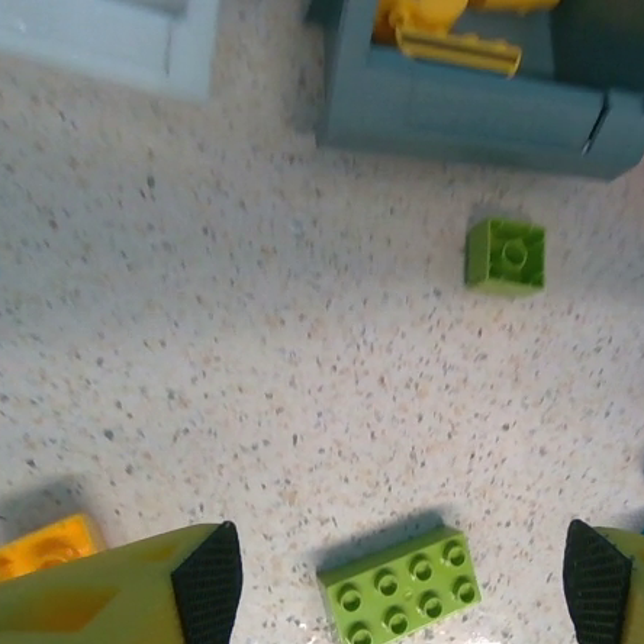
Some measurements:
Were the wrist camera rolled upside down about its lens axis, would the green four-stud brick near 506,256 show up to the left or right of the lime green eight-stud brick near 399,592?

left

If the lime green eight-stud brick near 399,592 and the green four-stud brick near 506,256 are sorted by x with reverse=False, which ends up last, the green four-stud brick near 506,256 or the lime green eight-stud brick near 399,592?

the green four-stud brick

